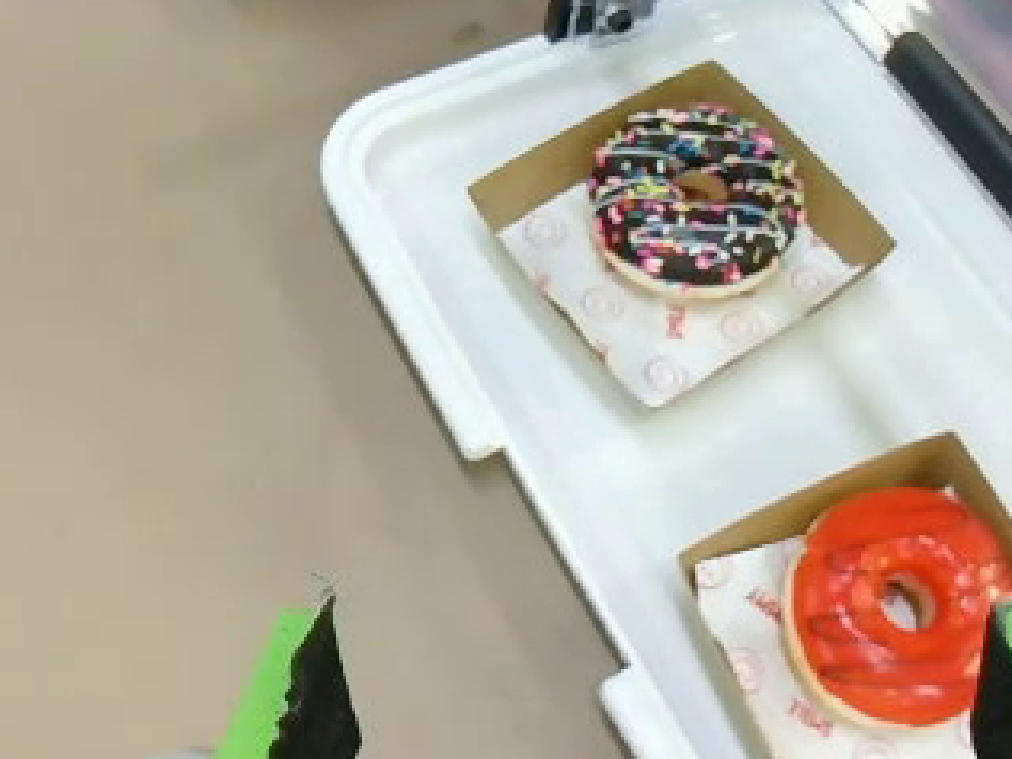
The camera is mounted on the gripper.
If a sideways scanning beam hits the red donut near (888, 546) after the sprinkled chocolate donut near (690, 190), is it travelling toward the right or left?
Right
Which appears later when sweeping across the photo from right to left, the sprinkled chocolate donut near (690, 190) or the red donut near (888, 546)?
The sprinkled chocolate donut
